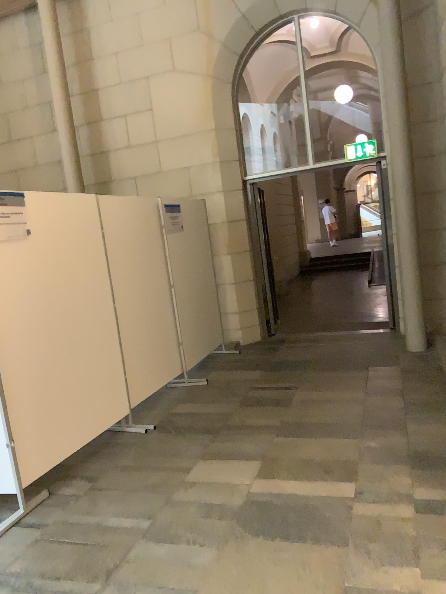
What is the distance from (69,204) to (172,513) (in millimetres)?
2199

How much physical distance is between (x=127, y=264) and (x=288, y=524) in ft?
8.28

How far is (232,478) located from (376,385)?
187 centimetres

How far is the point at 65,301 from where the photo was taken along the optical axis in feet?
11.3

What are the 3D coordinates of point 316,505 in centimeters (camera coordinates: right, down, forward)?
(49, 112, 264)

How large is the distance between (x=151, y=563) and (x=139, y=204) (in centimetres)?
304

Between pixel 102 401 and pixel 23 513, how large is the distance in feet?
3.30

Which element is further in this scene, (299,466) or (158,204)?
(158,204)

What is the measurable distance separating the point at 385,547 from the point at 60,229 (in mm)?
2748

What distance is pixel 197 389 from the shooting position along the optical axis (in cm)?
486

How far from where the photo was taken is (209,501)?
2.82m

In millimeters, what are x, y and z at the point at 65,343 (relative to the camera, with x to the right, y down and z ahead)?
(-1094, 332, 3406)

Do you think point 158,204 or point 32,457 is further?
point 158,204

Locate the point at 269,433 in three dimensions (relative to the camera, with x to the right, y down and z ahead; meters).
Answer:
(0.33, 1.02, 3.63)

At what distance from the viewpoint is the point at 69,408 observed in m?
3.42

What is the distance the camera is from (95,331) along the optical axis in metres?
3.74

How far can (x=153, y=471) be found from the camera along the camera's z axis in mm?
3275

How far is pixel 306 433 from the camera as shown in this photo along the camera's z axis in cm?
355

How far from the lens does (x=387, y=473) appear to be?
9.46ft

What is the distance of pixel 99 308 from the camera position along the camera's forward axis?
12.5 feet
